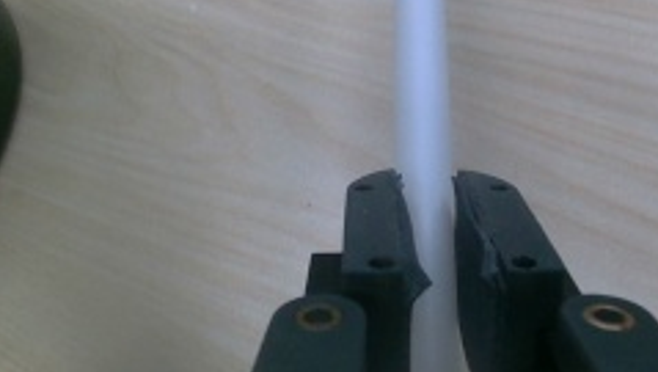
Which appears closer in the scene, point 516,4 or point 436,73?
point 436,73

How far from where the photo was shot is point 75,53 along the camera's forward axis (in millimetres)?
217

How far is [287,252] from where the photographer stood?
0.162 meters

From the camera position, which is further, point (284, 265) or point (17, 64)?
point (17, 64)

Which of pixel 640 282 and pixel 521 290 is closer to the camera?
pixel 521 290

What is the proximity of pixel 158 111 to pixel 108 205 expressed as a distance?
34 millimetres

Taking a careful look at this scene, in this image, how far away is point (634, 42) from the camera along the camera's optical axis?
0.171 meters

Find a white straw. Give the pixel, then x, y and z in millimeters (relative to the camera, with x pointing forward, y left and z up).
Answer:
(422,62), at (135, -21, 28)

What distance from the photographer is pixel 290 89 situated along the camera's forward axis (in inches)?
7.44

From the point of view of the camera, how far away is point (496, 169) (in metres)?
0.160

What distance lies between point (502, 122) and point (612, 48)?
42 mm

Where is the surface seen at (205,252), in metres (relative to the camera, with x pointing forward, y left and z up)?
(0.168, 0.034, -0.018)

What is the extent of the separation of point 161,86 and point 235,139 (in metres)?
0.037

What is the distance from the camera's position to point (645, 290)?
0.137 meters

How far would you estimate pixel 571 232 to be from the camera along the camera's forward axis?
0.484 feet

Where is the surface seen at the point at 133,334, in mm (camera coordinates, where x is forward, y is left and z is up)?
(161, 51, -39)

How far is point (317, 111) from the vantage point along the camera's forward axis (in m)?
0.183

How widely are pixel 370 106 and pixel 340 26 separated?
0.035 metres
